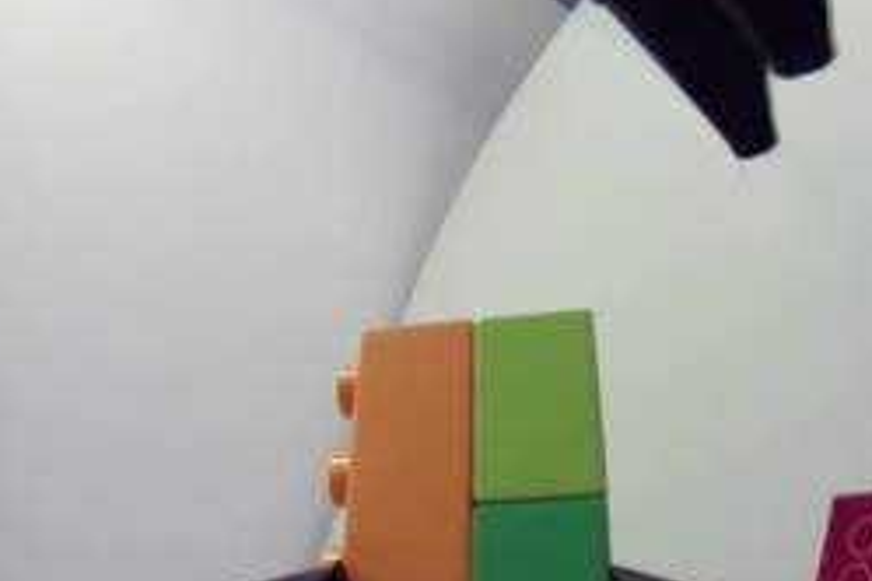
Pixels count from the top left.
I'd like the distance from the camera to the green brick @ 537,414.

11.2 centimeters

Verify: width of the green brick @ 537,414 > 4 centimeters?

no

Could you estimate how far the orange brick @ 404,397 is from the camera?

11.6 centimeters

